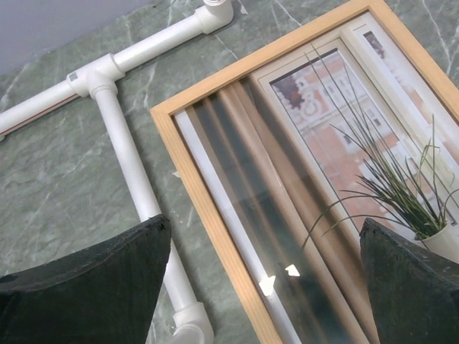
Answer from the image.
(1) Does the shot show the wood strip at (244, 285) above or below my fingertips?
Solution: Below
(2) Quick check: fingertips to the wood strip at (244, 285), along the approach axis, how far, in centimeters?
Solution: 6.4 centimeters
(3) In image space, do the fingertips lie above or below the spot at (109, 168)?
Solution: Below
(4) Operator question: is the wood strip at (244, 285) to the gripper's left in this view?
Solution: Yep
